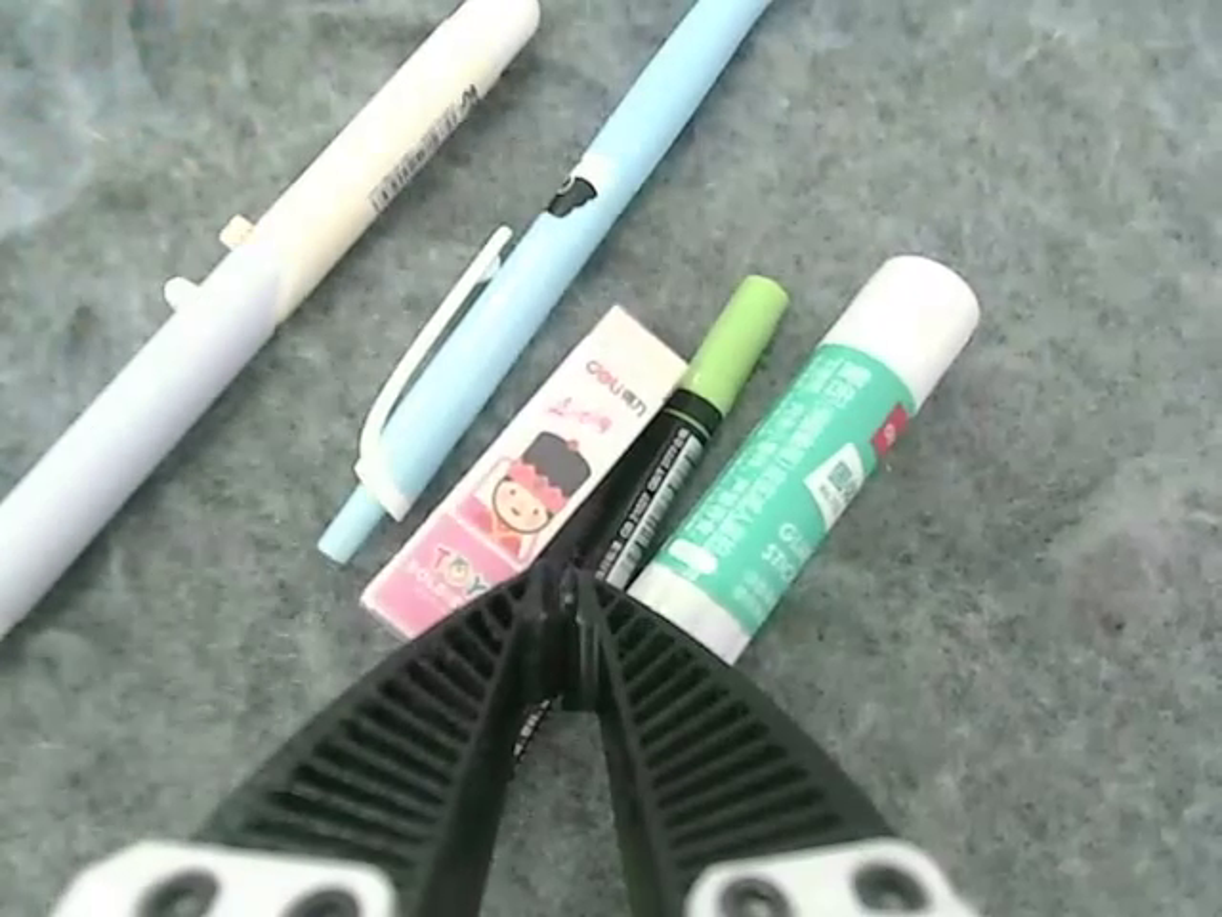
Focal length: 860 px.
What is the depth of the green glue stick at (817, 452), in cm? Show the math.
True size ≈ 1.8 cm
Edge pixels: (769, 415), (860, 485)
Size in the image = √((860 − 769)² + (485 − 415)²) = 115 px
Distance = focal length × true size ÷ size in the image = 860 × 1.8 ÷ 115 = 13.5 cm
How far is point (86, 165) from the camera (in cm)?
13.9
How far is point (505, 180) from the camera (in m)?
0.15
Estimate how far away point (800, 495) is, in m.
0.13
